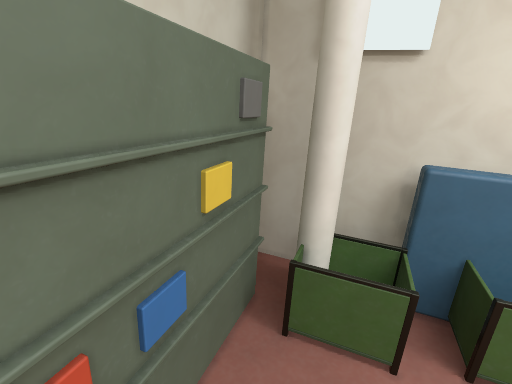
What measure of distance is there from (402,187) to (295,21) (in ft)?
5.72

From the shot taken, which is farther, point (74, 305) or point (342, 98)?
point (342, 98)

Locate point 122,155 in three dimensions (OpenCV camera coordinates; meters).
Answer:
(-0.391, -0.107, 0.813)

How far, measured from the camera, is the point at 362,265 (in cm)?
231.1

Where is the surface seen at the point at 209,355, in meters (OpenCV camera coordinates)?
(-0.298, 1.049, 1.781)

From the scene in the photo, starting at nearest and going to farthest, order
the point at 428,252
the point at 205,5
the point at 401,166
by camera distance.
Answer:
the point at 205,5 → the point at 428,252 → the point at 401,166

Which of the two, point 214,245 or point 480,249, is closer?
point 214,245

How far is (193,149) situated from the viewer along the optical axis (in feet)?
4.04

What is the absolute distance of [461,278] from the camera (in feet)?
7.02

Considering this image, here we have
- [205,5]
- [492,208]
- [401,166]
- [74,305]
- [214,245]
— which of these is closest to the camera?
[74,305]

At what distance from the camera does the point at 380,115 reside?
2384mm

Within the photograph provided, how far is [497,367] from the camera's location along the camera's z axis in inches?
67.08

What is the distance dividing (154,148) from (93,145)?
19.5cm

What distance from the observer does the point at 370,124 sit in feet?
7.98

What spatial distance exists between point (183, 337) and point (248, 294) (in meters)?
0.96

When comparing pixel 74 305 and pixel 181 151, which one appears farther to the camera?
pixel 181 151

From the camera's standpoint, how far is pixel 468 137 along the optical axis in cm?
219.5

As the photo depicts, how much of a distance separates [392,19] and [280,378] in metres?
2.67

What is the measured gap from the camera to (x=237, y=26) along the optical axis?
2.11 m

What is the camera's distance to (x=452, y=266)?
2165 millimetres

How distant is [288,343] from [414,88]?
86.97 inches

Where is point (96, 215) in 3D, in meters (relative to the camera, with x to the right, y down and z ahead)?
(-0.473, 0.070, 0.823)

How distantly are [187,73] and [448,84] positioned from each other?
2086mm
